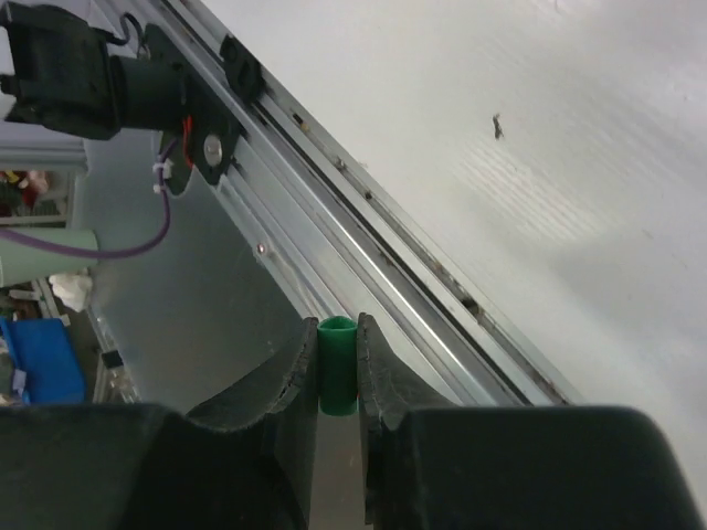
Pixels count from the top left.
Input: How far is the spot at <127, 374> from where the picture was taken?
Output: 687 mm
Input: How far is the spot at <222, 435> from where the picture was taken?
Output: 44 mm
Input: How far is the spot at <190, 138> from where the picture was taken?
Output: 419 mm
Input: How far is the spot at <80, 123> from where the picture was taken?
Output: 344 mm
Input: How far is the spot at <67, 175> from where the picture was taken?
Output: 721 mm
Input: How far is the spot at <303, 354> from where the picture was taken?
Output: 104 mm
